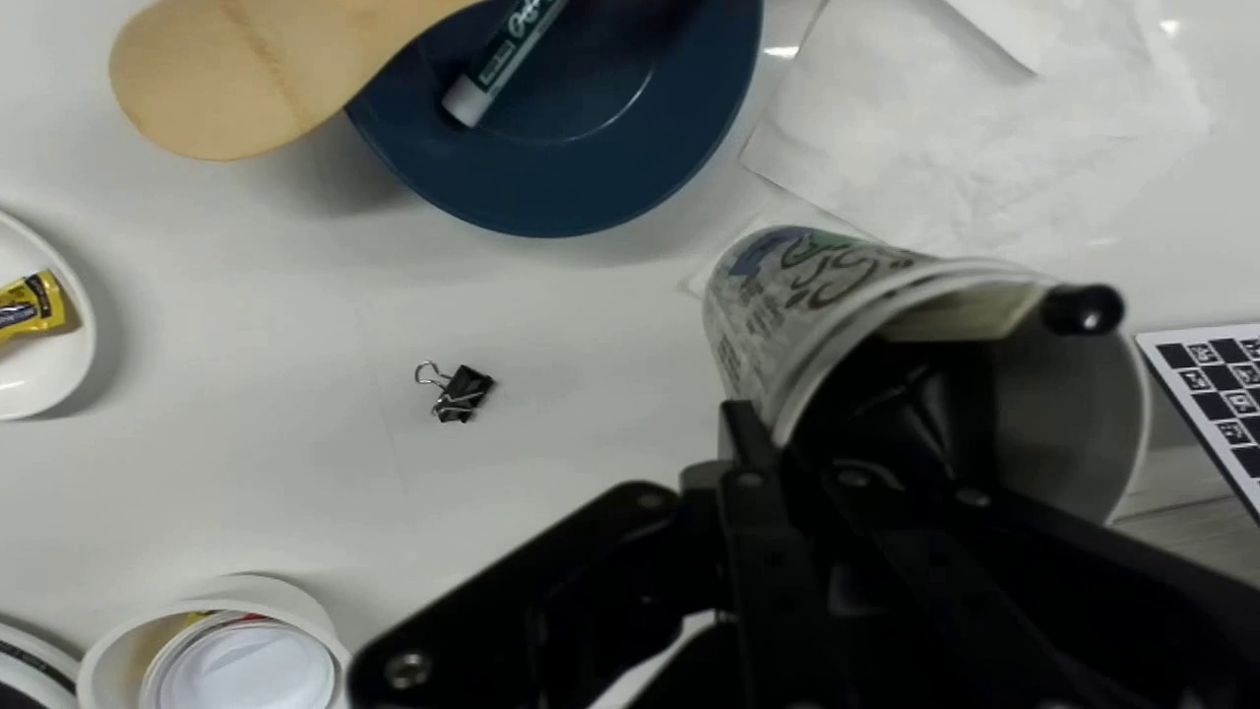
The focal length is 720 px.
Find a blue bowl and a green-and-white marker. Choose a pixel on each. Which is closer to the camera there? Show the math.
Blue bowl: pixel (605, 124), depth ≈ 36.5 cm
Green-and-white marker: pixel (483, 80), depth ≈ 33.0 cm
Depths: 33.0 < 36.5
Answer: green-and-white marker
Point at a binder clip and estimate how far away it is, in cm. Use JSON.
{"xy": [466, 387], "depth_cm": 42.3}
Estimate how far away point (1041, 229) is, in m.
0.446
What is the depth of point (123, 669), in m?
0.428
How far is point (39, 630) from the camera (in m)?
0.459
